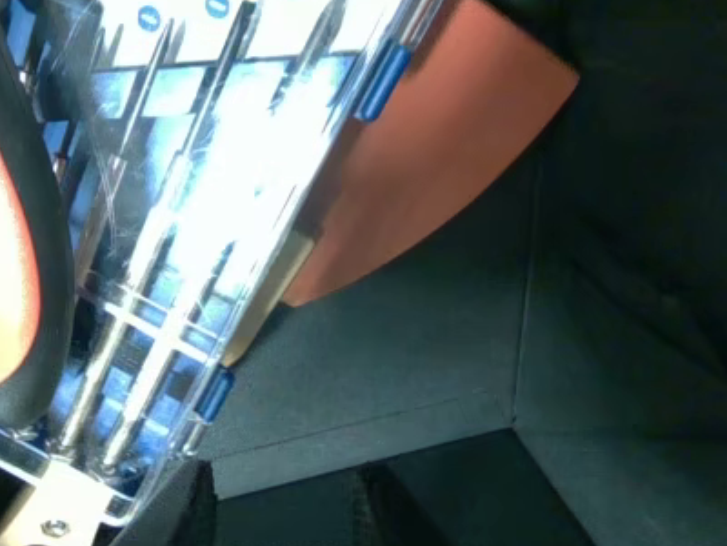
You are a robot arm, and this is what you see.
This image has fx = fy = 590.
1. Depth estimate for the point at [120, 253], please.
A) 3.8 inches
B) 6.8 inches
A
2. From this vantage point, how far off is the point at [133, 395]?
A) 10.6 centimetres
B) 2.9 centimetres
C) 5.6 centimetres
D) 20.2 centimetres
A
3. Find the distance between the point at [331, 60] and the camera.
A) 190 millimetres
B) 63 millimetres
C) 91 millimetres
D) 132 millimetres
C
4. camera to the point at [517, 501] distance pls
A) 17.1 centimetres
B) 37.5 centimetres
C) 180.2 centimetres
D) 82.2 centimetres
A
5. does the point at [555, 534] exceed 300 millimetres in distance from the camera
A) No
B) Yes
A
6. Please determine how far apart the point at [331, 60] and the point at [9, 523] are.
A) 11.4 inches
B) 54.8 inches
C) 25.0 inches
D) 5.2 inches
D
